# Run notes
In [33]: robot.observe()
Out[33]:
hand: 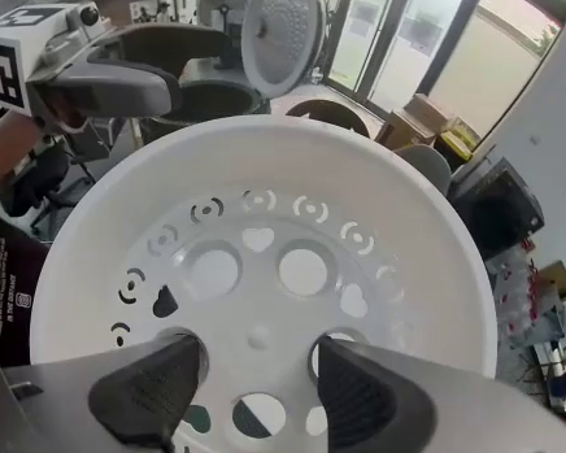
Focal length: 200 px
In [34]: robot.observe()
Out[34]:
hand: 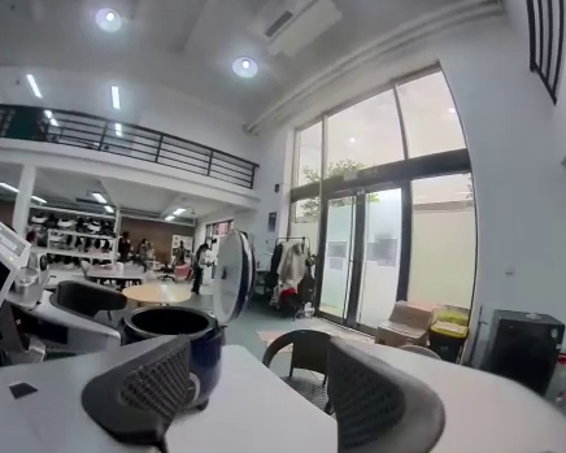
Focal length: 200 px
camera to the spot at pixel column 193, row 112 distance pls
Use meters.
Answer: roughly 6.4 meters
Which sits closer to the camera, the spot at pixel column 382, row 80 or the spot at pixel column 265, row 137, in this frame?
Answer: the spot at pixel column 382, row 80
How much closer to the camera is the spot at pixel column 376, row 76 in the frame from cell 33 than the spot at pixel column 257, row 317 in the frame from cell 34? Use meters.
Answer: 1.3 meters
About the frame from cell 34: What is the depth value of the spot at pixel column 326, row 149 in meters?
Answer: roughly 5.9 meters
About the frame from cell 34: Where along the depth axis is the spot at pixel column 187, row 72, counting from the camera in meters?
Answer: roughly 5.2 meters
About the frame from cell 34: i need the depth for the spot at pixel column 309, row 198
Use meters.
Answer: roughly 6.1 meters
